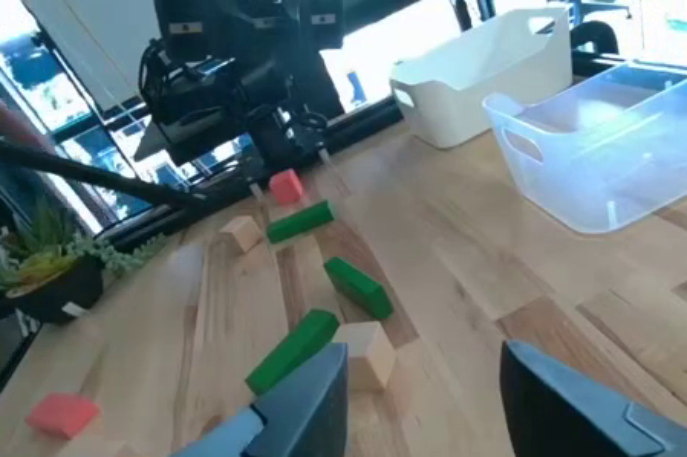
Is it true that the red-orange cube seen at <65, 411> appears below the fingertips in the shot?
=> Yes
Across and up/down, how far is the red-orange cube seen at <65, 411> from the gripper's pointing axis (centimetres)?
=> Left: 27.1 centimetres, down: 18.8 centimetres
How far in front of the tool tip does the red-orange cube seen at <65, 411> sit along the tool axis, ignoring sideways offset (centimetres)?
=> 24.1 centimetres
